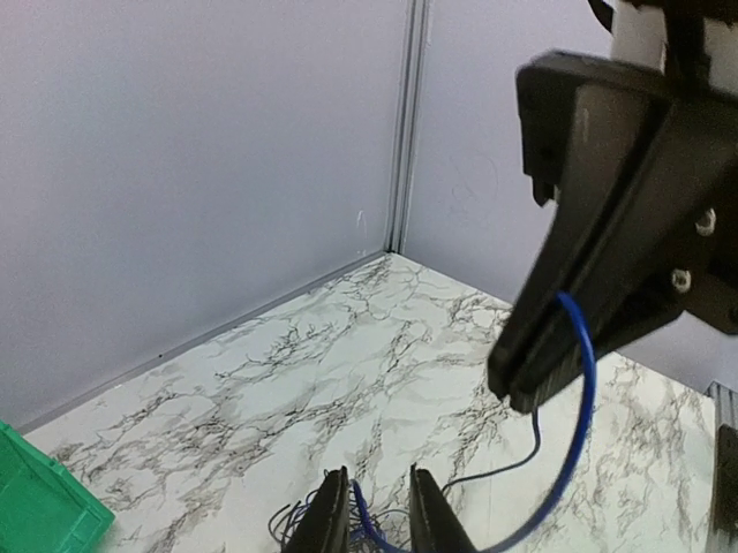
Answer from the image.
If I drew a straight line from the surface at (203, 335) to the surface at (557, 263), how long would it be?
57.5 cm or so.

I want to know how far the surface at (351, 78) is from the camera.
It's roughly 59.4 cm from the lens.

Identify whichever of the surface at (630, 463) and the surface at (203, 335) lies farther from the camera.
Farther: the surface at (203, 335)

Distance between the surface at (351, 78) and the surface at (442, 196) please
I'd say 30.0 cm.

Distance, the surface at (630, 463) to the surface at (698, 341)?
My estimate is 29.7 cm.

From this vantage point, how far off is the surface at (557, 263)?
I'd say 7.1 cm.

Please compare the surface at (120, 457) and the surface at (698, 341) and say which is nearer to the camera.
It's the surface at (120, 457).

